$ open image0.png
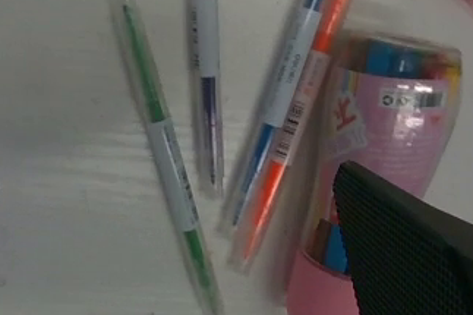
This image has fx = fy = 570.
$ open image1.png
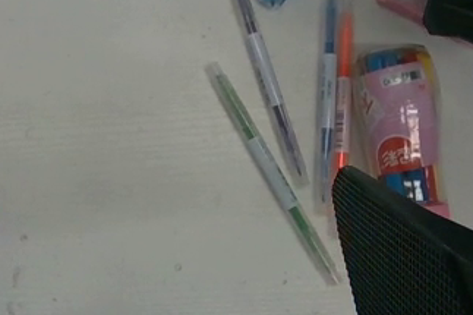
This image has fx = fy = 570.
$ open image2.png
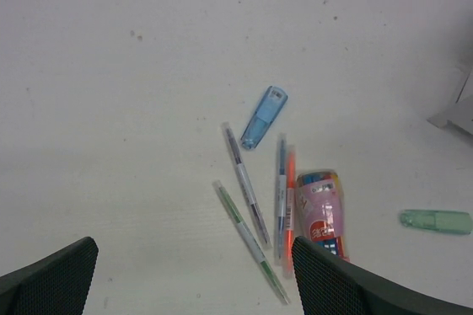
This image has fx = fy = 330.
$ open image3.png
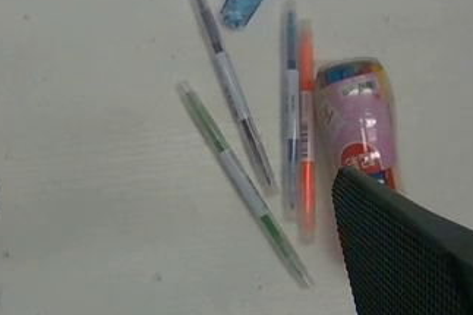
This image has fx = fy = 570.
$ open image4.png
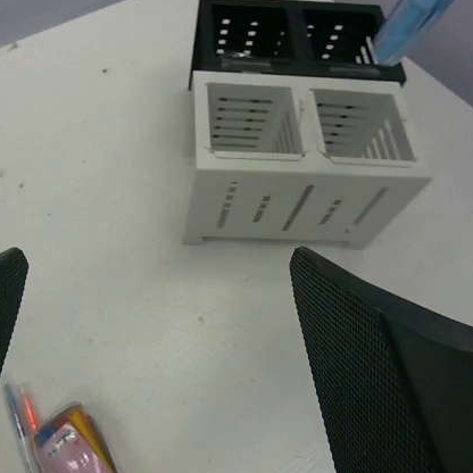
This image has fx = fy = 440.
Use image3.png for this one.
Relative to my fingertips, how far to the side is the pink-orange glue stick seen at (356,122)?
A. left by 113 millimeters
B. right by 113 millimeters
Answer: B
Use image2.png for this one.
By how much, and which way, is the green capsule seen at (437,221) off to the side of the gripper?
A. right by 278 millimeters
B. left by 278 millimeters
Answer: A
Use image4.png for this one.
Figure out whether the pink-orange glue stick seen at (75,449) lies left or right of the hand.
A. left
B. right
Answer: A
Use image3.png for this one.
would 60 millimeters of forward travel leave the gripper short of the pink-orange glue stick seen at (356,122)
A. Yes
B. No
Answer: A
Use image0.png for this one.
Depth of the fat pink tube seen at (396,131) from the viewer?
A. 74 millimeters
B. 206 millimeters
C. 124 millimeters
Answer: B
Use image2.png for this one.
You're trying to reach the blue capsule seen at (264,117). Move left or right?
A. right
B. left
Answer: A
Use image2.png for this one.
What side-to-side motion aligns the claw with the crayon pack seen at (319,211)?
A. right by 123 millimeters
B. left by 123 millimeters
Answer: A
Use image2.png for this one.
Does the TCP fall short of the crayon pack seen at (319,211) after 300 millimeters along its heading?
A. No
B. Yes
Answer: A
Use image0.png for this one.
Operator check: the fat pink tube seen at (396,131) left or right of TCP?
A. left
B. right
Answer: B
